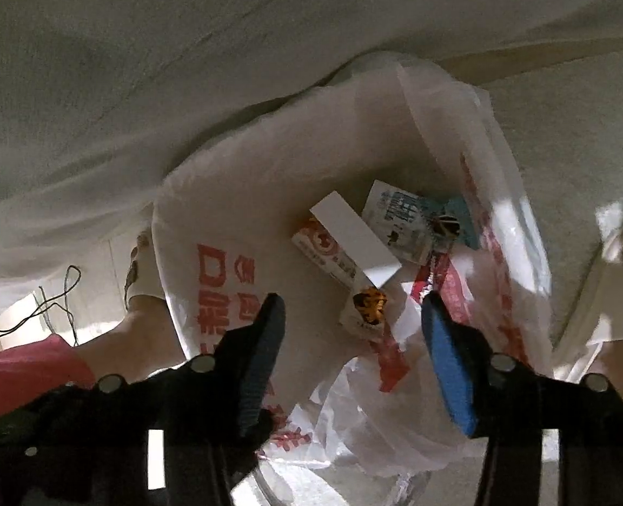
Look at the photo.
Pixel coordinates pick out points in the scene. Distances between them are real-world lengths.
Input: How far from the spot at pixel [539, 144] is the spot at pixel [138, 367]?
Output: Around 55.9 cm
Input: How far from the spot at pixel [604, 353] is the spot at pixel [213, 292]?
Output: Around 36.2 cm
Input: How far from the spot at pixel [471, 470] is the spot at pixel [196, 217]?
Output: Around 47.8 cm
